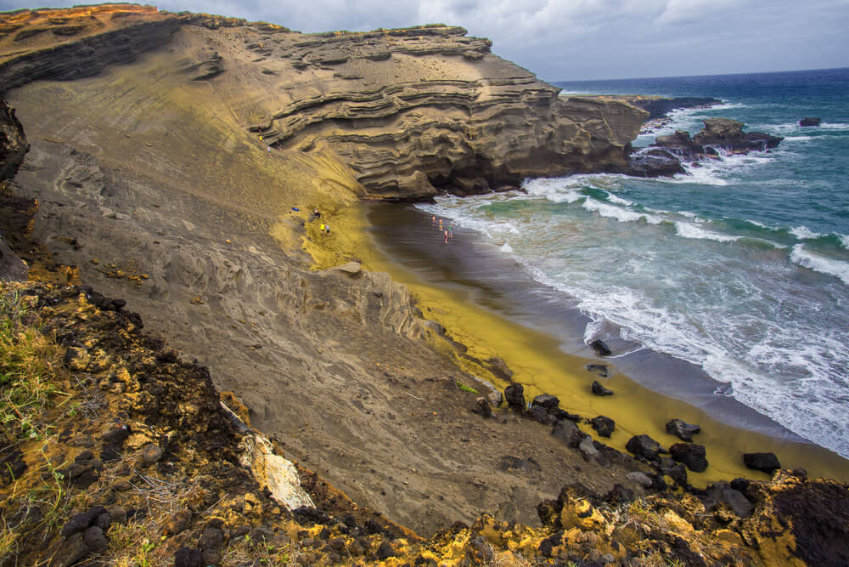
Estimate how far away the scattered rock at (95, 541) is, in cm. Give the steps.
Opposite edges: (95, 526), (95, 553)
Physical size ≈ 17.6 cm
Apparent size = 553 - 526 = 27 px
Focal length ≈ 420 px
Depth = focal length · physical size / apparent size = 420 · 17.6 / 27 = 273.8 cm
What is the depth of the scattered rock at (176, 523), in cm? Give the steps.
Opposite edges: (163, 529), (192, 514)
Physical size ≈ 24.1 cm
Apparent size = √((192 - 163)² + (529 - 514)²) = 33 px
Depth = focal length · physical size / apparent size = 420 · 24.1 / 33 = 306.7 cm
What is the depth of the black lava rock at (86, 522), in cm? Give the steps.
Opposite edges: (61, 535), (104, 508)
Physical size ≈ 33.6 cm
Apparent size = √((104 - 61)² + (535 - 508)²) = 51 px
Depth = focal length · physical size / apparent size = 420 · 33.6 / 51 = 276.7 cm
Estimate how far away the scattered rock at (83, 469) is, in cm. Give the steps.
Opposite edges: (96, 458), (72, 483)
Physical size ≈ 26.3 cm
Apparent size = √((96 - 72)² + (483 - 458)²) = 35 px
Depth = focal length · physical size / apparent size = 420 · 26.3 / 35 = 315.6 cm
